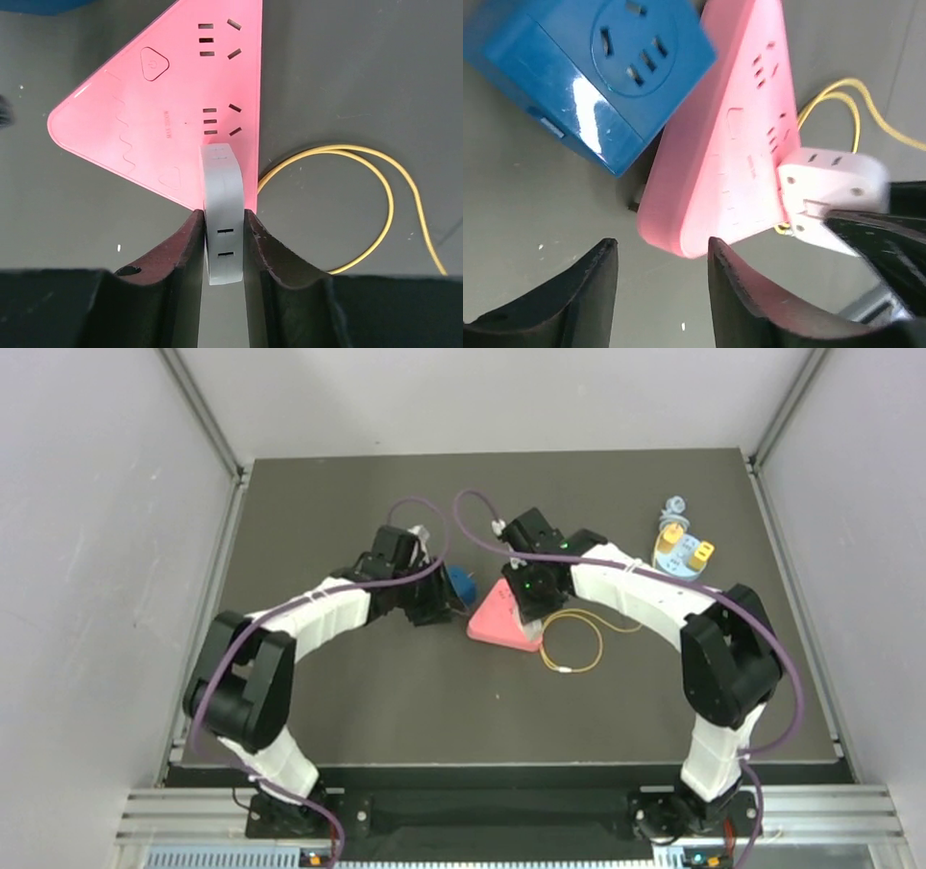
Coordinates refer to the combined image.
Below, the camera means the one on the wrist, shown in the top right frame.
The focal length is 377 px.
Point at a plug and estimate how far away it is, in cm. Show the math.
Pixel: (832, 173)
Endpoints: (782, 194), (887, 208)
Size in the image = sqrt((887 - 782)^2 + (208 - 194)^2) = 106 px
True size: about 5.6 cm
Distance from the camera = focal length * true size / size in the image = 377 * 5.6 / 106 = 19.9 cm
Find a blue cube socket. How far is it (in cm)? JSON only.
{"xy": [596, 64], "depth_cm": 11.2}
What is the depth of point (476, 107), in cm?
15.1
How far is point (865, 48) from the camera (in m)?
0.296
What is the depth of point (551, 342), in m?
0.070
